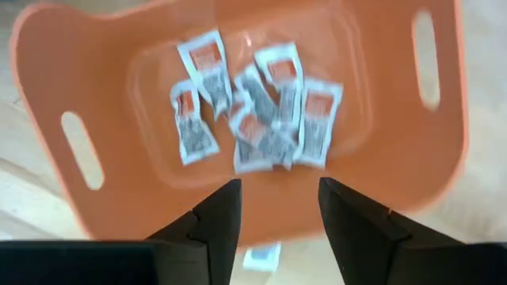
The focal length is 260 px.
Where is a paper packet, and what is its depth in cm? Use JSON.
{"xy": [322, 92], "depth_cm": 19.2}
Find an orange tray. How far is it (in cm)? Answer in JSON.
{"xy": [97, 66], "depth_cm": 16.5}
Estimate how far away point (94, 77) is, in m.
0.165
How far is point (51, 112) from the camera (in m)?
0.134
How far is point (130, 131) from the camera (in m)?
0.194
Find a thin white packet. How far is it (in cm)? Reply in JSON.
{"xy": [198, 142], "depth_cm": 20.1}
